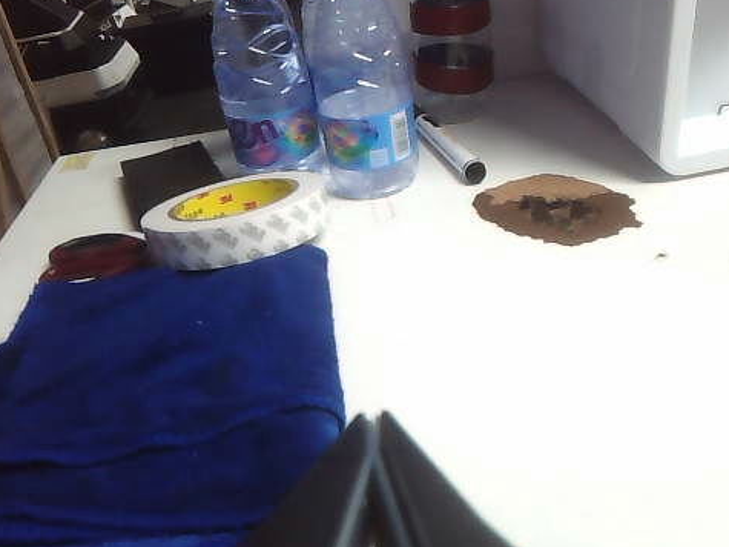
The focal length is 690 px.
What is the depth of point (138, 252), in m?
0.44
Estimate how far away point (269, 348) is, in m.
0.33
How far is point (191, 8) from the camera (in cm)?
302.6
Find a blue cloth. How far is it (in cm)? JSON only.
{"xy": [122, 415], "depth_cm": 30.1}
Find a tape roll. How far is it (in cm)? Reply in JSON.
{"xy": [234, 220], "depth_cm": 39.7}
